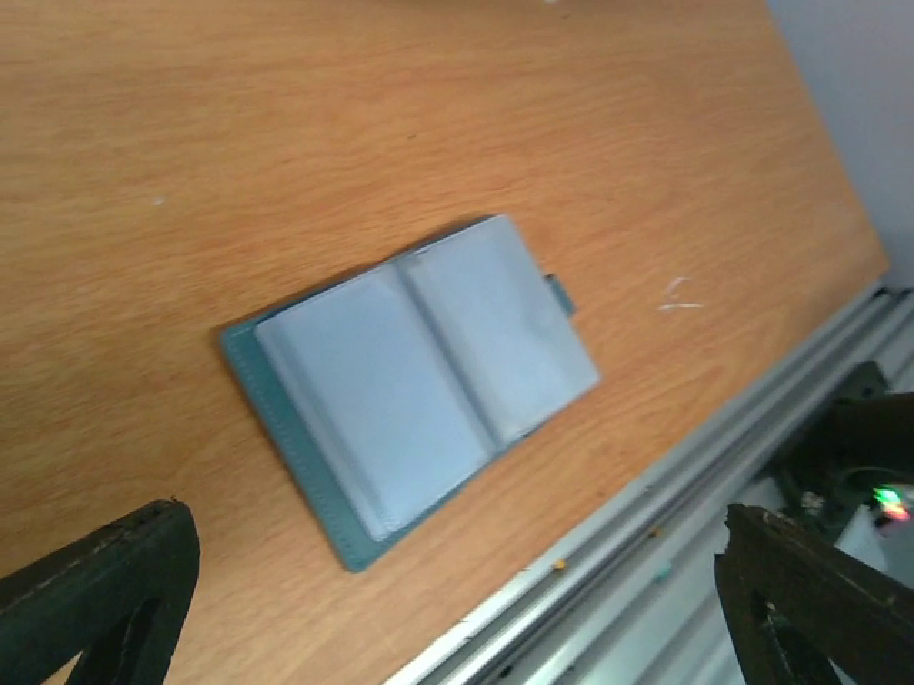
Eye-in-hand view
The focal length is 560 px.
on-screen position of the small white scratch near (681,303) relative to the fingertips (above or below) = above
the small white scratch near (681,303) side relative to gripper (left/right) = right
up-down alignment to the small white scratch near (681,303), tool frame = down: 2.6 in
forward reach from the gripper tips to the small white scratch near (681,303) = 10.6 in
